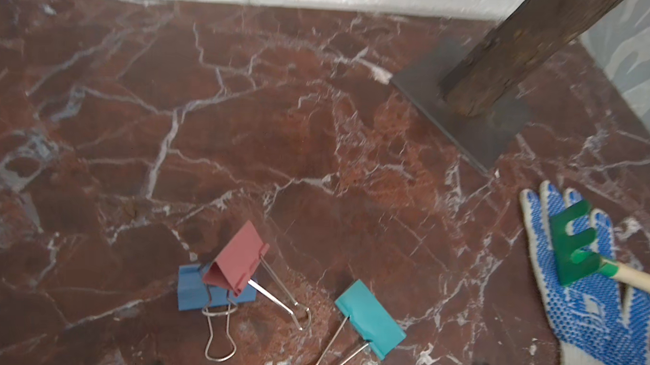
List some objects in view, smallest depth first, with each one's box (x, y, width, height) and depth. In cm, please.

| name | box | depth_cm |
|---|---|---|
| red binder clip | [202, 221, 109, 109] | 20.4 |
| blue binder clip | [178, 264, 78, 98] | 21.0 |

